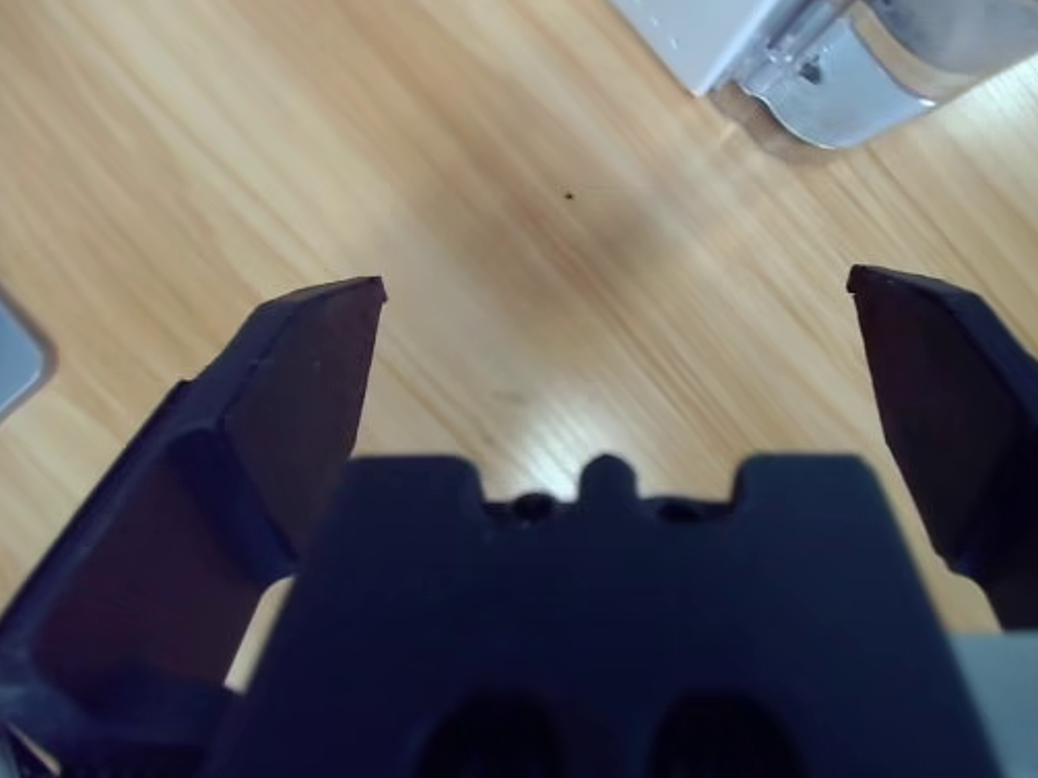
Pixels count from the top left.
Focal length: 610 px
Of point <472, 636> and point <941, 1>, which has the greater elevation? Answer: point <472, 636>
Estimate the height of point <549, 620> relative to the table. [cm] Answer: around 21.9 cm
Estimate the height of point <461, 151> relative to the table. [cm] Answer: around 0.0 cm
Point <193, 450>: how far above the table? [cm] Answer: around 19.0 cm
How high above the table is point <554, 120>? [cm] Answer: around 0.0 cm
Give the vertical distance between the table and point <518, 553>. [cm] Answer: around 21.4 cm
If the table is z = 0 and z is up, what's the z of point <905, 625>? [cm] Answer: around 22.4 cm
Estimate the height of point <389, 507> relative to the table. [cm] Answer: around 20.8 cm
